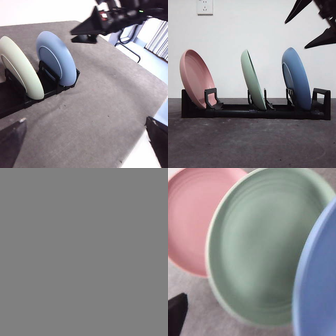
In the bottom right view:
From the tips of the fingers, how far is it to the pink plate @ <192, 214>, in centimetres? Roughly is fine. Number only.
Answer: 33
